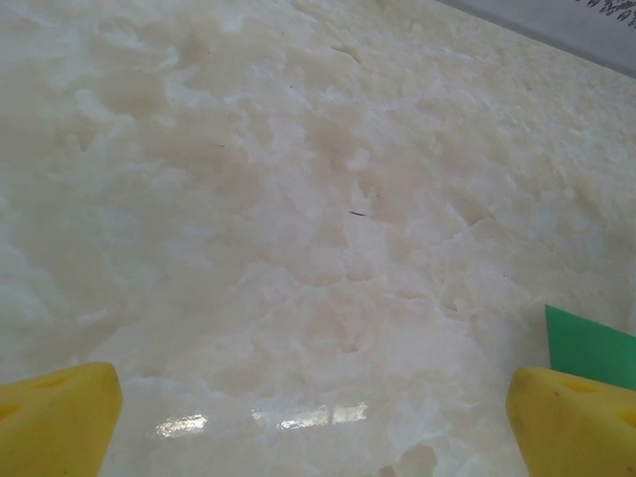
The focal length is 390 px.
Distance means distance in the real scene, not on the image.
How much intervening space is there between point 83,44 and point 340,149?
174 millimetres

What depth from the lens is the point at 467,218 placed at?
310 millimetres

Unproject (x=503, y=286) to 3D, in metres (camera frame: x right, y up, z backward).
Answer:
(0.147, -0.035, -0.299)

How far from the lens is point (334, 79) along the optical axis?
307 mm

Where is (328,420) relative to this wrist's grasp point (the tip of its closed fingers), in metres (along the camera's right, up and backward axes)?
(0.008, -0.063, -0.118)

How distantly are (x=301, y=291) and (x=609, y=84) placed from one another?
53.4 centimetres

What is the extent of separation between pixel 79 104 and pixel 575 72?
1.786 feet

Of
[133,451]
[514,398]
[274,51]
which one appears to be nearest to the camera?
[514,398]

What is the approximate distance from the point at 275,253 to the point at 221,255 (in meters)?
0.033

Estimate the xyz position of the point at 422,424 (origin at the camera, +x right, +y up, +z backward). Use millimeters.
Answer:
(66, -109, -232)

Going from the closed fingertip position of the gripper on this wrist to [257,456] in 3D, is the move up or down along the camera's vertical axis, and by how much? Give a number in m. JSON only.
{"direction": "down", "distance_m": 0.072}

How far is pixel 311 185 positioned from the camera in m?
0.262

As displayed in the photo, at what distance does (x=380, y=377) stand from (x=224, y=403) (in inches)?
3.64

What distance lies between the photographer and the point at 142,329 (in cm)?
19.2

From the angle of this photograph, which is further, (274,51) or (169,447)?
(274,51)

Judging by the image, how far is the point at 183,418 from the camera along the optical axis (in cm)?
18.6

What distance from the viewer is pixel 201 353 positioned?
7.83 inches

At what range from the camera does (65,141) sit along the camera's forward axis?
0.687 ft

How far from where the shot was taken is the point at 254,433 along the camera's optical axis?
0.642 ft

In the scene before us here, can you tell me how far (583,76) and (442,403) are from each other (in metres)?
0.471

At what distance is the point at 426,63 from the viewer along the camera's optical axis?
363 millimetres

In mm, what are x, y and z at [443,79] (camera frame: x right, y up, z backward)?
(124, 153, -364)

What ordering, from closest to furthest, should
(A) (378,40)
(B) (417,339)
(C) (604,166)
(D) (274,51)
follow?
(B) (417,339) < (D) (274,51) < (A) (378,40) < (C) (604,166)

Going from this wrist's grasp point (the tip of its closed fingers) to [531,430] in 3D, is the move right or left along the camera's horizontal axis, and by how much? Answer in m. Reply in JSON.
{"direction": "right", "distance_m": 0.047}

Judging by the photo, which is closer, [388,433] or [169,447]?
[169,447]

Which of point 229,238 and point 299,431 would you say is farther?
point 229,238

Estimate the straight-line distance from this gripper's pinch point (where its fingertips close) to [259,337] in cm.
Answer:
12.4
